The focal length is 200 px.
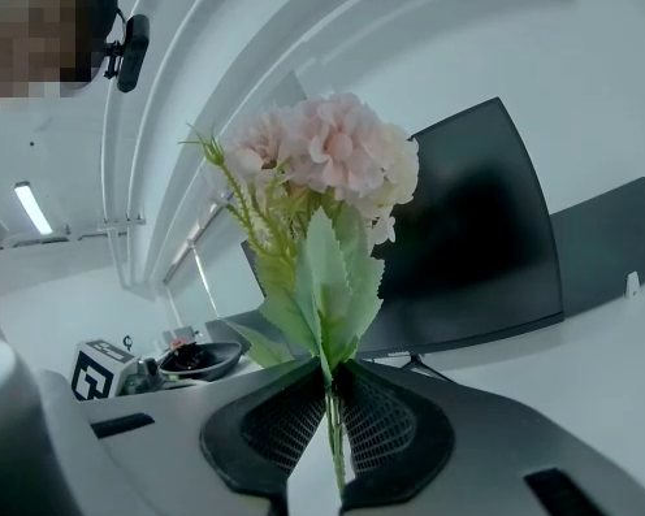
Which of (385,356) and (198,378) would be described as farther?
(198,378)

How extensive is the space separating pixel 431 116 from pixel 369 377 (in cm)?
59.3

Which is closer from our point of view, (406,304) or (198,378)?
(406,304)

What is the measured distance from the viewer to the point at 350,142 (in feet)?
0.284

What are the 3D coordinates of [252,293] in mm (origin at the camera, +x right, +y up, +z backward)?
(-457, -229, -1244)

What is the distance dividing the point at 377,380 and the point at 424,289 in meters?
0.272

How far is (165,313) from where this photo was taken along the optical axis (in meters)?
2.555

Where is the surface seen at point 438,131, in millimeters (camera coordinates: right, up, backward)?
(170, 188, -234)

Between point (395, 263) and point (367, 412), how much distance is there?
0.893 ft

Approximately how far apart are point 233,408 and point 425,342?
1.190 ft

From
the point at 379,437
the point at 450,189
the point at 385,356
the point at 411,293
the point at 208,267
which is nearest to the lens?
the point at 379,437

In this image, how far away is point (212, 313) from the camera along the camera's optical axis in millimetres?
1733

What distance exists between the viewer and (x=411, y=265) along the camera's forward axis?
30.5 cm

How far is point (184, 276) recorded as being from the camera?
6.734 feet

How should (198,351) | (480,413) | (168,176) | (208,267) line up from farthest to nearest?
1. (208,267)
2. (168,176)
3. (198,351)
4. (480,413)

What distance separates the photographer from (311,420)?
84 millimetres

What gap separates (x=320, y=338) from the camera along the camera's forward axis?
0.306 ft

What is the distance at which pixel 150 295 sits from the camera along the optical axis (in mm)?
2570

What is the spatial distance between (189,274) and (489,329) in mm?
2422

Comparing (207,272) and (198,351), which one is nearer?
(198,351)

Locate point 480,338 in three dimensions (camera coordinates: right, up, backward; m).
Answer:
(0.271, -0.140, -0.267)

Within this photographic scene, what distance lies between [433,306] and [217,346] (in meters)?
1.070

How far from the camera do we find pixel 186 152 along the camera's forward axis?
987mm
